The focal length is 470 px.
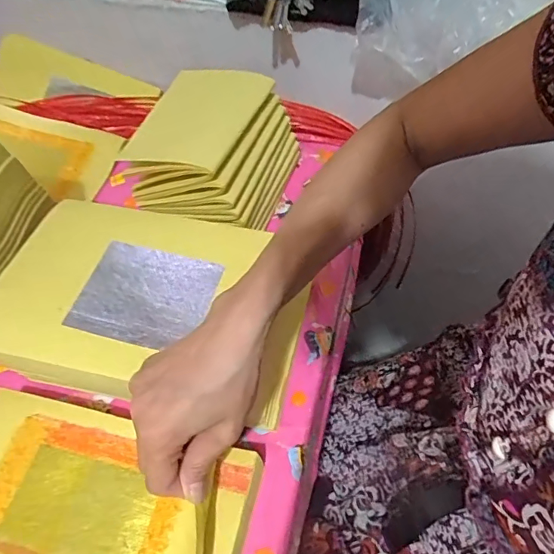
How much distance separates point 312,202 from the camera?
1.127 feet

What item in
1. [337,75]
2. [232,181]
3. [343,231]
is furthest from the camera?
[337,75]

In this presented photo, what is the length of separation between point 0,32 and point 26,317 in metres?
0.566

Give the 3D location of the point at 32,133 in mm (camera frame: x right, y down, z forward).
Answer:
(-331, -193, 639)

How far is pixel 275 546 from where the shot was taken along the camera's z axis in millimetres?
360

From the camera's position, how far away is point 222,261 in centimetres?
42.0

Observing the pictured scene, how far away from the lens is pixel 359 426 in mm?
570

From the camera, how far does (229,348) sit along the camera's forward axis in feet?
0.963

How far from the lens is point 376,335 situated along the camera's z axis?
104.2 centimetres

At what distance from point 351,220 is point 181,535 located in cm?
25.9

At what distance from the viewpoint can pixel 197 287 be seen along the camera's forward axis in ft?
1.316

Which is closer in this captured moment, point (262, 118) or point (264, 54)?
point (262, 118)

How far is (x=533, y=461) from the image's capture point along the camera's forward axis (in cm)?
24.9

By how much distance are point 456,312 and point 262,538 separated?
2.568 ft

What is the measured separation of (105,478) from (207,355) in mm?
153

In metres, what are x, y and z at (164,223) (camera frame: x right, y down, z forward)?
(-0.106, -0.050, 0.445)

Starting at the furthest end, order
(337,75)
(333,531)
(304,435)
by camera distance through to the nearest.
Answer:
(337,75) > (333,531) > (304,435)

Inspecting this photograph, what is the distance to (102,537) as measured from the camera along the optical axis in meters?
0.338

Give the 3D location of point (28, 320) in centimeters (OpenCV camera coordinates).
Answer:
(-19.7, 3.4, 37.6)

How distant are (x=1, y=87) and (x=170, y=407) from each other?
0.732m

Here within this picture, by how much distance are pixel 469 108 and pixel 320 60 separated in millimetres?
299

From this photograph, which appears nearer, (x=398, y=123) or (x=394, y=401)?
(x=398, y=123)

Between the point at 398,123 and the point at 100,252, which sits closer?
the point at 398,123
